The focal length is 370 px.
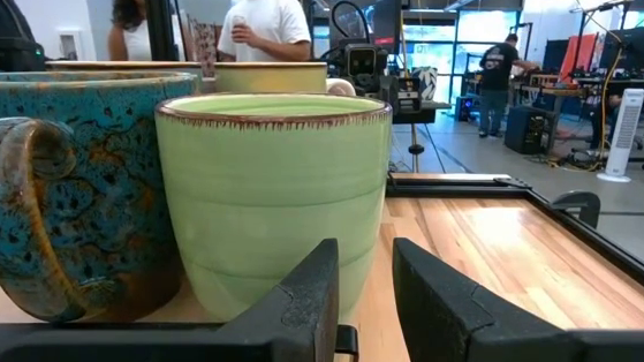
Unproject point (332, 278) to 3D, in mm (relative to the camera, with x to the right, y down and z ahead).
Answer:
(2, 22, 83)

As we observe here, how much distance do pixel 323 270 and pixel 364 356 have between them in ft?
1.027

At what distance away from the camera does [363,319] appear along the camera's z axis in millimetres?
405

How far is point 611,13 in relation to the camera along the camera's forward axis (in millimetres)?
4991

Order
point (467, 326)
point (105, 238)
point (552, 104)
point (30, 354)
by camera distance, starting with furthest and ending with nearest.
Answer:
point (552, 104)
point (105, 238)
point (467, 326)
point (30, 354)

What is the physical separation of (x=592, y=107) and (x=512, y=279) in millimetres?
5113

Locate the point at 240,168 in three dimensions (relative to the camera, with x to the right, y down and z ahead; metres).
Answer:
(-0.024, -0.004, 0.112)

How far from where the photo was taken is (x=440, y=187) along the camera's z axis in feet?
2.669

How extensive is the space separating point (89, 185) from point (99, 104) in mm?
28

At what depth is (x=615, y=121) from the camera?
4.156 meters

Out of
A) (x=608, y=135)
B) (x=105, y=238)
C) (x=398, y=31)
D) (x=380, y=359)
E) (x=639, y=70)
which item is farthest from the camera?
(x=608, y=135)

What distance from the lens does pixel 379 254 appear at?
0.545m

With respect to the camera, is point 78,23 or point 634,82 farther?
point 78,23

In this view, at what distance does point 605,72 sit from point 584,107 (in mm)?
664

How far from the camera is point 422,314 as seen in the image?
0.256ft

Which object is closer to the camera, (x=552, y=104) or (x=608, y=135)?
(x=608, y=135)

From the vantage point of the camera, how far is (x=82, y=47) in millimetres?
4898

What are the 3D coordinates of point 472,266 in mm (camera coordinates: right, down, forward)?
(211, 120, 510)

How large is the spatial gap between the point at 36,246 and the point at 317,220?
7.9 cm

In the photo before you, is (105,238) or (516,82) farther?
(516,82)

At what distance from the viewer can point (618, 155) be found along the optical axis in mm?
3883

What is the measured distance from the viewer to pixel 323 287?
7.5cm

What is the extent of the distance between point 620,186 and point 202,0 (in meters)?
5.340
